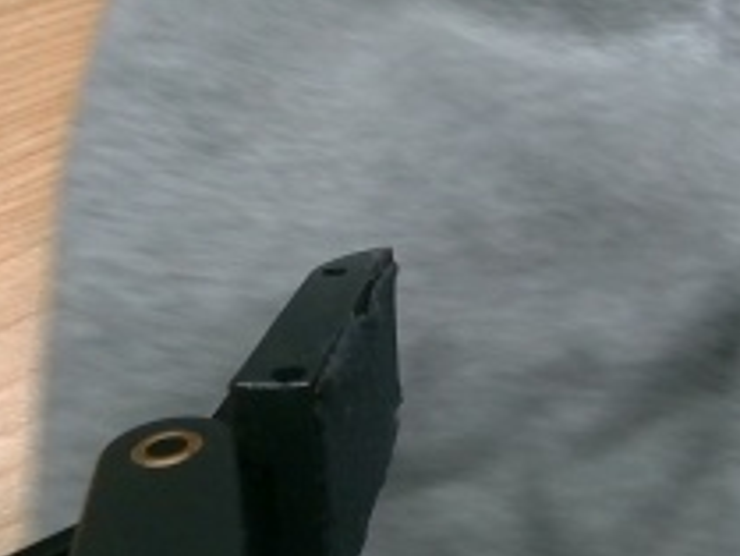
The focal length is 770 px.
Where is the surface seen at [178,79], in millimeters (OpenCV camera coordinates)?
(-35, -37, 151)

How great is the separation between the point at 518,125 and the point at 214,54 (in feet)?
0.19

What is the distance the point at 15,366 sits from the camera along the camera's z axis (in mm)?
129

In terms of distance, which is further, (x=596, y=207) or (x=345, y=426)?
(x=596, y=207)

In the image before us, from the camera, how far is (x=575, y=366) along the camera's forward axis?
101 mm

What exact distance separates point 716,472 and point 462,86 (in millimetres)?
79

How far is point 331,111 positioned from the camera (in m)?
0.13

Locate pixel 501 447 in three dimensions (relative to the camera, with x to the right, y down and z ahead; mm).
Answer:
(17, 22, 97)

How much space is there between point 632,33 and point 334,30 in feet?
0.18

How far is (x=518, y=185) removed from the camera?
119mm

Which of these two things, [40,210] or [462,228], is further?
[40,210]

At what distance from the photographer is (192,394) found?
4.55 inches

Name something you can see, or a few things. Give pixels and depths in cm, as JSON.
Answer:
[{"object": "grey cloth", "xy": [678, 54], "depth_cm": 13.5}]

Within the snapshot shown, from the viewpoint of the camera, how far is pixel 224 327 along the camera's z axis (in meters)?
0.12

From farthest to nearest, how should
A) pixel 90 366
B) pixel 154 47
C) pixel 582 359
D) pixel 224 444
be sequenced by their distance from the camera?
pixel 154 47 > pixel 90 366 > pixel 582 359 > pixel 224 444

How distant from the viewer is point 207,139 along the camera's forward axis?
0.451ft

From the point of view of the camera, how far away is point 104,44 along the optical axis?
156 mm

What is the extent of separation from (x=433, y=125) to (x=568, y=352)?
4.8cm
